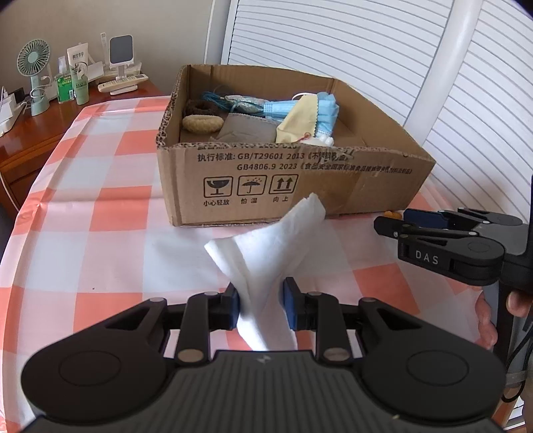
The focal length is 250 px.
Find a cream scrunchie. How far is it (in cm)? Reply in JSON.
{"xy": [202, 122], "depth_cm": 24.2}
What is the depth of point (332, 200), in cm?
20.5
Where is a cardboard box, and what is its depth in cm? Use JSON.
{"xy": [333, 187], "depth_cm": 19.3}
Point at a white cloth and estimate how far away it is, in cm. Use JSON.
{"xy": [266, 253], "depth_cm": 13.1}
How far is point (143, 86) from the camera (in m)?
0.52
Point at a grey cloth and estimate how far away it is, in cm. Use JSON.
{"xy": [247, 130], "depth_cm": 24.0}
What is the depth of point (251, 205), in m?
0.19
